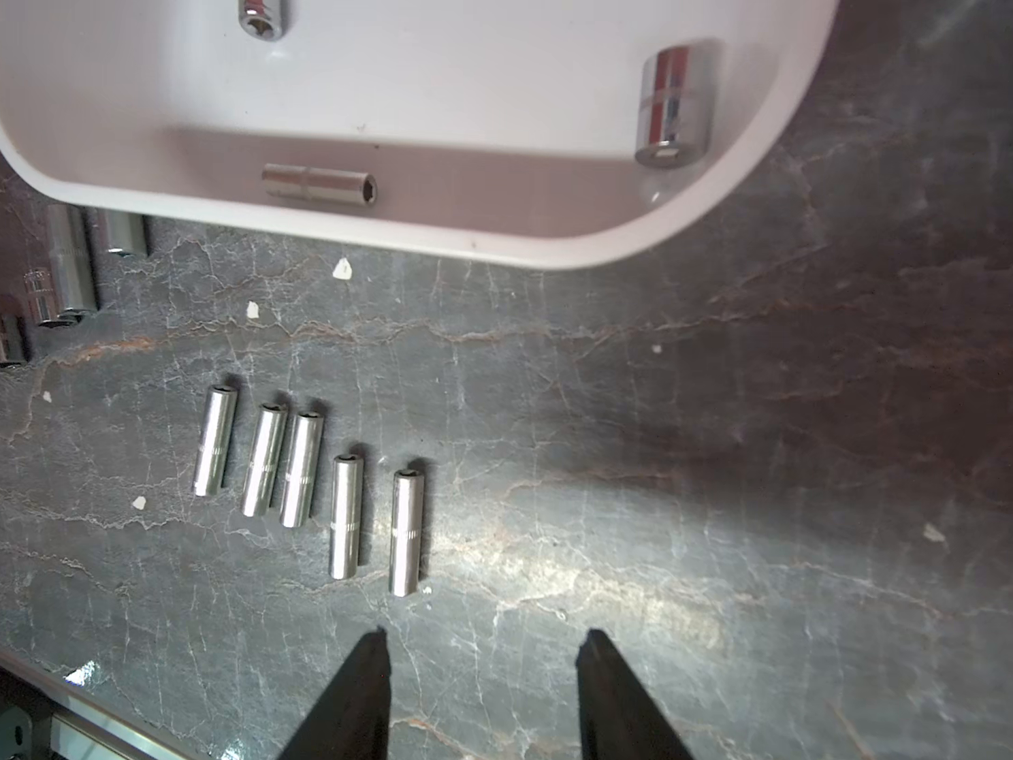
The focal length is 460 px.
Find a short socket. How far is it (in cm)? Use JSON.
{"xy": [406, 514], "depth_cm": 18.0}
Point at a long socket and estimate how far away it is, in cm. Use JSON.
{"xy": [306, 440], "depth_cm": 19.1}
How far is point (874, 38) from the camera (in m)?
0.134
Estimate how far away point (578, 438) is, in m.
0.168
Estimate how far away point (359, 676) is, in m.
0.080
